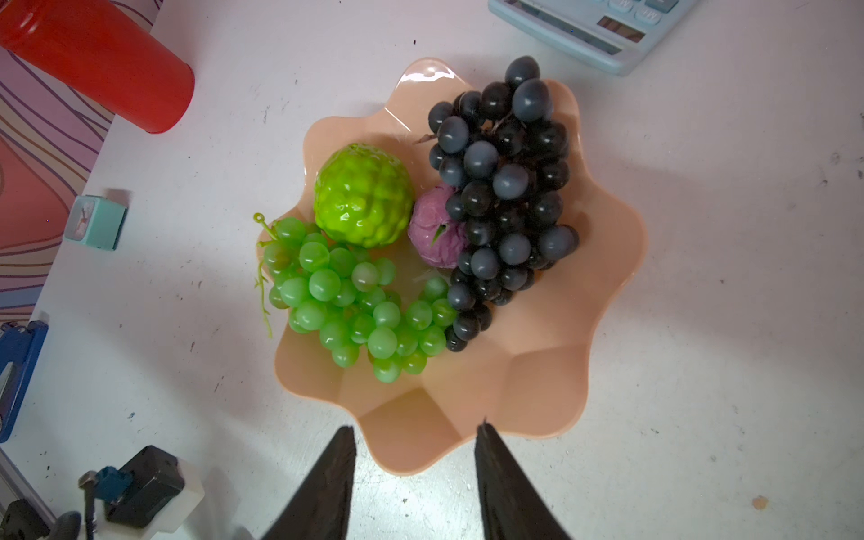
the green ball near [382, 342] vs the bumpy lime-green ball near [364, 190] nearest fingers: the green ball
